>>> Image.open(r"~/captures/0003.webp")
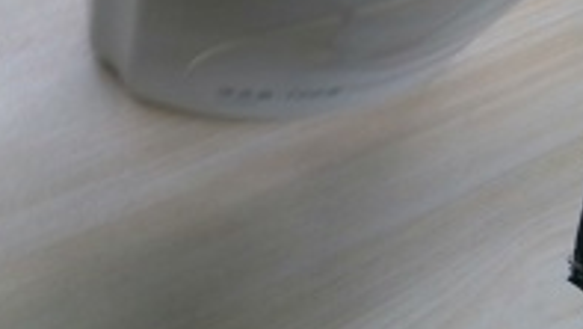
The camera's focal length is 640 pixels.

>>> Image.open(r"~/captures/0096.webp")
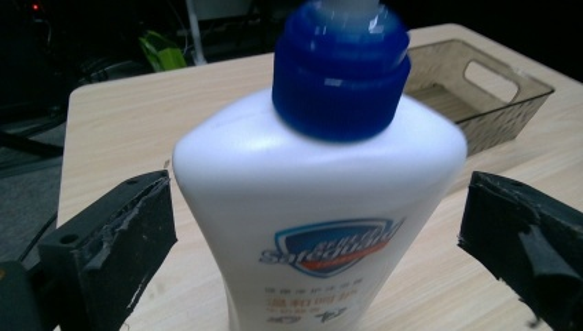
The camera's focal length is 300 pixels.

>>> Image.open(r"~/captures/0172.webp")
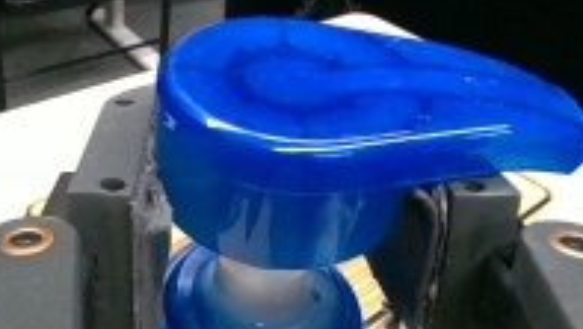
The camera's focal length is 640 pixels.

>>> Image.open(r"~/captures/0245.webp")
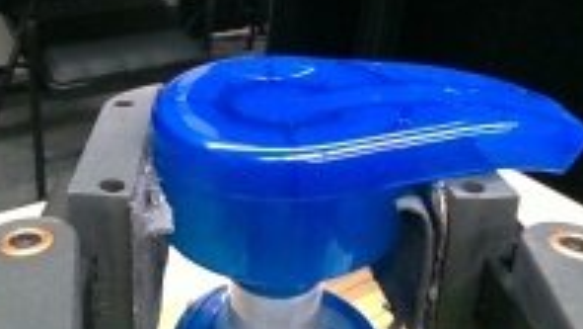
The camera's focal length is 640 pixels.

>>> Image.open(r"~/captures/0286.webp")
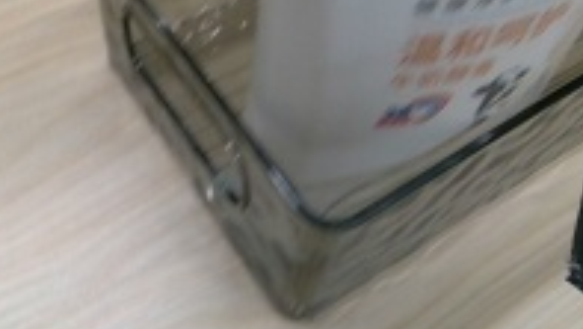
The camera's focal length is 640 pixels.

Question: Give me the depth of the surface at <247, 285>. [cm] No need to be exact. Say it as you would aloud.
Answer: Twenty-four centimetres.

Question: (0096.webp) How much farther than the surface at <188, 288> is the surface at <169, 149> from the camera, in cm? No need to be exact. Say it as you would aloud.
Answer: Twelve centimetres.

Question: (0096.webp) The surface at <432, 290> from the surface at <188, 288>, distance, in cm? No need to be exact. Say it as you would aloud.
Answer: Twenty-one centimetres.

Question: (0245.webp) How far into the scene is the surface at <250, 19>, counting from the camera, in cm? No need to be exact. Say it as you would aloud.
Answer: Two hundred forty-one centimetres.

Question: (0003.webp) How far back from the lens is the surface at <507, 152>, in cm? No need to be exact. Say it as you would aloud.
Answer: Twenty-one centimetres.

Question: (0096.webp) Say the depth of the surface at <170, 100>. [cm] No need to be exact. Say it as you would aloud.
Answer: Forty-four centimetres.

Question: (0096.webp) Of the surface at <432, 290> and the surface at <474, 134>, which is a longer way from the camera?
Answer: The surface at <474, 134>.

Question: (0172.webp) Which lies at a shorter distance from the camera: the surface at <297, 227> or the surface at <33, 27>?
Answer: The surface at <297, 227>.

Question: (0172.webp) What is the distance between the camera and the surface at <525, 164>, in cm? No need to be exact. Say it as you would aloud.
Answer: Nine centimetres.

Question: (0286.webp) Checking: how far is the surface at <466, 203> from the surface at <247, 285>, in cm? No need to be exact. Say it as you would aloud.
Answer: Eight centimetres.

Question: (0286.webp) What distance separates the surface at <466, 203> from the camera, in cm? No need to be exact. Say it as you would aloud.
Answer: Twenty-four centimetres.

